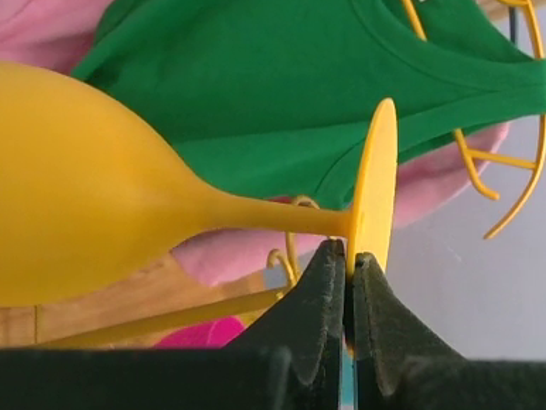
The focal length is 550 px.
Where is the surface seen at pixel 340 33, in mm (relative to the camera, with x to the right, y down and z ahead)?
(56, -142, 449)

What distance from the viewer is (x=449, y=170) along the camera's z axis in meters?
0.463

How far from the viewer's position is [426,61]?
0.426m

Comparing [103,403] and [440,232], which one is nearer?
[103,403]

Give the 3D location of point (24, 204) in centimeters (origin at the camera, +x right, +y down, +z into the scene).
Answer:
(-4.9, 0.0, 11.8)

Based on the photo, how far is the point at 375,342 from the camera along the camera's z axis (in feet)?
0.265

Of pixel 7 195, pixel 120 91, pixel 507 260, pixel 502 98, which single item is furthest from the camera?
pixel 507 260

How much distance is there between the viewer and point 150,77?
0.509m

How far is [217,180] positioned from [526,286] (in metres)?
0.610

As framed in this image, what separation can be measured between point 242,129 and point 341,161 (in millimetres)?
98

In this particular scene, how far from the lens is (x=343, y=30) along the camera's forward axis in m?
0.448

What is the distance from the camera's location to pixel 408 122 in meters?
0.425

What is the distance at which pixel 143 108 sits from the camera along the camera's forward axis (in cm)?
51.6

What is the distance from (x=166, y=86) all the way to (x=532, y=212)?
605mm

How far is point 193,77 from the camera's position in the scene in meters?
0.496

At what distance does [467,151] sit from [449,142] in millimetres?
19

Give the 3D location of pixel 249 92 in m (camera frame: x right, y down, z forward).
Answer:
(-0.019, -0.097, 0.480)

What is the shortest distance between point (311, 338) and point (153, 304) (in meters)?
0.646

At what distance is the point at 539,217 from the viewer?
0.819 meters

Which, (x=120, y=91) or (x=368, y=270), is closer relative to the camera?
(x=368, y=270)

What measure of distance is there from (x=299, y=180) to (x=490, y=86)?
16.8 cm

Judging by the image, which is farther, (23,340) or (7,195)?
(23,340)

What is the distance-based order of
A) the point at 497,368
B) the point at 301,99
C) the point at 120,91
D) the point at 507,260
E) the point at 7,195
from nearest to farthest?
the point at 497,368, the point at 7,195, the point at 301,99, the point at 120,91, the point at 507,260
